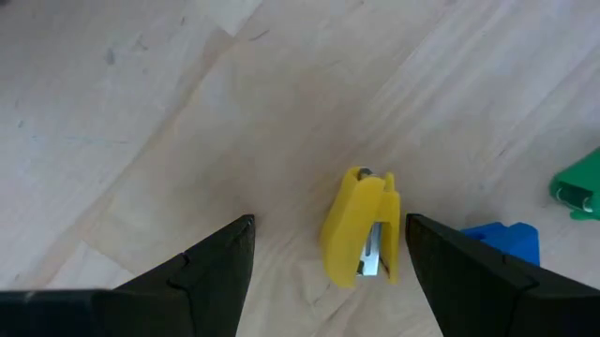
Which way would a fan aimed from the small yellow staple remover located at (361,229) at the blue remover located at (507,238) push the air, left or right as seen by the camera? right
Someone who gets it right says the blue remover located at (507,238) is on which side of the gripper in the camera view, left or right? right
